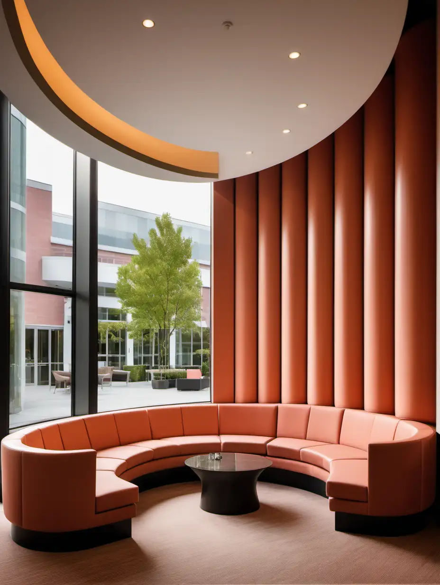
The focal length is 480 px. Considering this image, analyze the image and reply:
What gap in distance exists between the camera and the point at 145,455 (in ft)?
17.3

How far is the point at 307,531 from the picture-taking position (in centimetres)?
416

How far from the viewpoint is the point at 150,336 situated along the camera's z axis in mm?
8148

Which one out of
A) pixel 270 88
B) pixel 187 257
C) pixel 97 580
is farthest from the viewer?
pixel 187 257

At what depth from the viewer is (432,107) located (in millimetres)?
4977

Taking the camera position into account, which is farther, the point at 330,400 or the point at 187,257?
the point at 187,257

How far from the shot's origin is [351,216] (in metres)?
5.77

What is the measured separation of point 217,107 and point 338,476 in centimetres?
351

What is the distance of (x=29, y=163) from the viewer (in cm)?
546

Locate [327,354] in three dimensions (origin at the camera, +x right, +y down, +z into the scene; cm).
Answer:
(136, 79, 602)

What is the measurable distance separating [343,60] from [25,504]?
425 centimetres

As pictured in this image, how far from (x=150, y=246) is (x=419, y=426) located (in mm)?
5550

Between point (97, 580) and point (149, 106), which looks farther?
point (149, 106)

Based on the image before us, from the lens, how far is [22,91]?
390 centimetres

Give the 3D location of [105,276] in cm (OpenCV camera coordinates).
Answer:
(-169, -23, 698)

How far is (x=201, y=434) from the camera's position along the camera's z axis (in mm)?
6168

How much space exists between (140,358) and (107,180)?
2.84m

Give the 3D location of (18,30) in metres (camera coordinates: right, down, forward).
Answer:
(-1.36, -1.77, 3.21)

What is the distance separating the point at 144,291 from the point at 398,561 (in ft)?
19.3

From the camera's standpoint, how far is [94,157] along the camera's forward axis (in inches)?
207

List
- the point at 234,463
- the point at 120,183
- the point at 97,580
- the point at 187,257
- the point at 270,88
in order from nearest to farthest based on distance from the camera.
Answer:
the point at 97,580
the point at 270,88
the point at 234,463
the point at 120,183
the point at 187,257

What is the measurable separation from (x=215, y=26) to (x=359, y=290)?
3527 millimetres

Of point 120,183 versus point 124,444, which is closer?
point 124,444
